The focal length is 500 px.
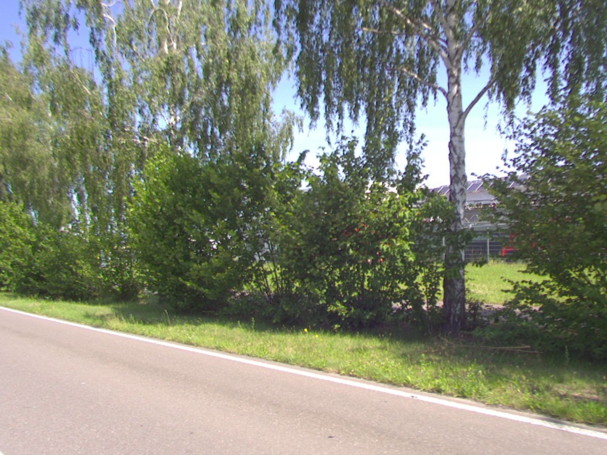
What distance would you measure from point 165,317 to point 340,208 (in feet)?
20.9

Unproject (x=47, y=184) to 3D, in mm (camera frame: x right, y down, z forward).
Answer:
(-10380, -1654, 21580)

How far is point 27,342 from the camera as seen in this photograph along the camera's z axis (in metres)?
9.60

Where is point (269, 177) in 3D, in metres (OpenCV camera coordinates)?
(-0.65, -0.96, 10.06)

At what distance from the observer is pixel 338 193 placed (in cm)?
1056

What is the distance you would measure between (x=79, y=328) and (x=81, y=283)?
8.66 m

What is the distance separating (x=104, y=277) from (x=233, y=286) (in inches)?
309

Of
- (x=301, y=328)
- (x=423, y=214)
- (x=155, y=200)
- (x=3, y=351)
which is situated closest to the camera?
(x=423, y=214)

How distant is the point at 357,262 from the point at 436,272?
1.54 meters

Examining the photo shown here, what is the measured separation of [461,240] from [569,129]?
3006 millimetres

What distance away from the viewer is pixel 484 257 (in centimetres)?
822

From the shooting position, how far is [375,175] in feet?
33.4

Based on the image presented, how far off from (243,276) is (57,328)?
4.52m

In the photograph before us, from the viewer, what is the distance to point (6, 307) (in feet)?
56.4

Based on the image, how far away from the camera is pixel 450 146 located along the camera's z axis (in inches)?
356

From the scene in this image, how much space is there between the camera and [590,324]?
591cm

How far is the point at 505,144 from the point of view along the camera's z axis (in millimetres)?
10247

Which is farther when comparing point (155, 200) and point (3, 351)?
point (155, 200)

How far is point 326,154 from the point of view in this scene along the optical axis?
9.89 meters

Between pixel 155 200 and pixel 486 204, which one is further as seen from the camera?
pixel 155 200

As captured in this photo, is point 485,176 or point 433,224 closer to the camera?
point 485,176

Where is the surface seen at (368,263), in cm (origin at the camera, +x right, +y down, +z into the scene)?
(121, 65, 908)

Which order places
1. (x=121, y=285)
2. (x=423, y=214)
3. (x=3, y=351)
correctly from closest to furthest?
1. (x=423, y=214)
2. (x=3, y=351)
3. (x=121, y=285)
